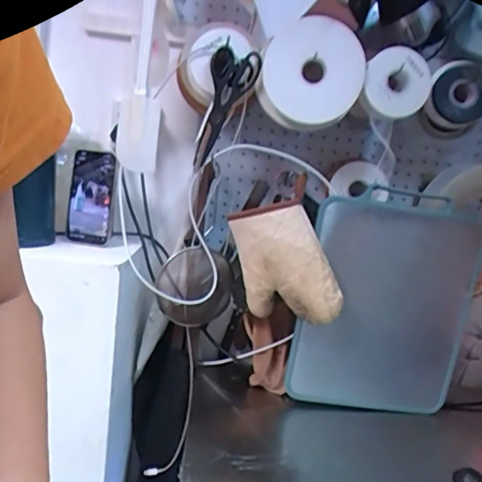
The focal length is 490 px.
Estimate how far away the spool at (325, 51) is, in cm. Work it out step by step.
Edges: (311, 15), (311, 131)
Actual size across the line of sight ≈ 18.5 cm
Apparent size = 131 − 15 = 116 px
Distance from the camera = focal length × actual size / apparent size = 490 × 18.5 / 116 = 78.1 cm
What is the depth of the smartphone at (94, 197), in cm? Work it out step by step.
Edges: (96, 151), (86, 242)
Actual size across the line of sight ≈ 15.9 cm
Apparent size = √((96 − 86)² + (242 − 151)²) = 92 px
Distance from the camera = focal length × actual size / apparent size = 490 × 15.9 / 92 = 84.7 cm
